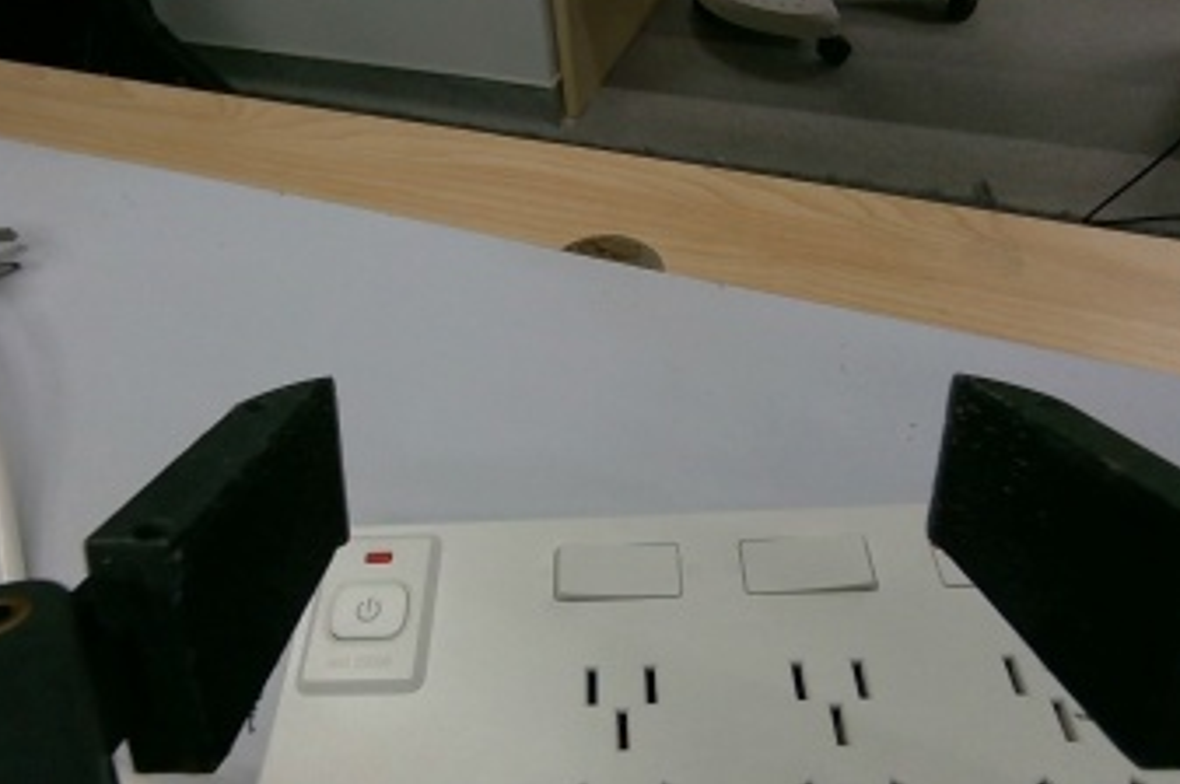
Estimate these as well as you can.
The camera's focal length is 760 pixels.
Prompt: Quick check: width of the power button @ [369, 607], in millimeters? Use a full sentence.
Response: In reality, the power button @ [369, 607] is 18 mm wide.

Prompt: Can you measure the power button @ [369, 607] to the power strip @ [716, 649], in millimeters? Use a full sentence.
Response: The power strip @ [716, 649] lies at a distance from the power button @ [369, 607] of about 80 mm.

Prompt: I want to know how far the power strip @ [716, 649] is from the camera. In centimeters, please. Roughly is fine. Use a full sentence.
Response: The distance between the lens and the power strip @ [716, 649] is 17 cm.

